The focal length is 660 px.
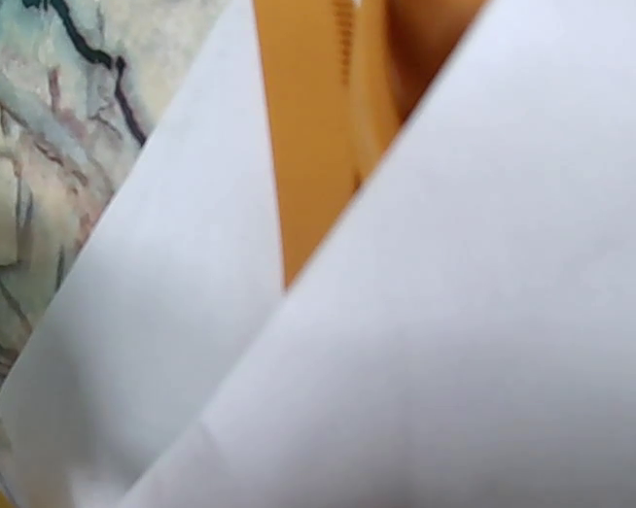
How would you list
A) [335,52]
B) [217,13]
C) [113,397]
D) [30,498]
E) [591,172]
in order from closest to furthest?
1. [591,172]
2. [335,52]
3. [217,13]
4. [113,397]
5. [30,498]

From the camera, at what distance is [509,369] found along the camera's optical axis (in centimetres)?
6.1

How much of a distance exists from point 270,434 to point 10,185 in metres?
0.102

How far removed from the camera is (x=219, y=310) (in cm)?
9.7

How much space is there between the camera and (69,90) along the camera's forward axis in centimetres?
12.8

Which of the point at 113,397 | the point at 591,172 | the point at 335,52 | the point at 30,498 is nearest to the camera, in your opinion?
the point at 591,172

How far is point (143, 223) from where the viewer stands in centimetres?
11.1

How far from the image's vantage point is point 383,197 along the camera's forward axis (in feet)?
0.237

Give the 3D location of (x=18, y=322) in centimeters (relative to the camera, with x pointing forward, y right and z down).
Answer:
(15.1, -7.4, 1.7)

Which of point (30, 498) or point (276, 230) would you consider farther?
point (30, 498)

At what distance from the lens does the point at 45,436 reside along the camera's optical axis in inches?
5.55

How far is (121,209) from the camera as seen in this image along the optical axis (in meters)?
0.116

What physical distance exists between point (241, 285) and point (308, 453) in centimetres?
2.6

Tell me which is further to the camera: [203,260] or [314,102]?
[203,260]

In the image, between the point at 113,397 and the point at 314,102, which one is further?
the point at 113,397

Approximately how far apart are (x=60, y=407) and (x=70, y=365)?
12 millimetres

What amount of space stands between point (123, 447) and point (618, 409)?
95 millimetres

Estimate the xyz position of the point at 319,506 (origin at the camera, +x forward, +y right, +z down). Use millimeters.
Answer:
(81, 1, 32)

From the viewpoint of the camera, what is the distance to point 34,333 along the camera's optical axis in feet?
0.469

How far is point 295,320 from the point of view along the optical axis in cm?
8.6

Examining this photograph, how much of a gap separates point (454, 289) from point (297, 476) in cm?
3.6

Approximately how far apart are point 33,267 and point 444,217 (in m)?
0.110

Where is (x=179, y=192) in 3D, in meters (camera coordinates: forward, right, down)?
(0.104, -0.022, -0.010)
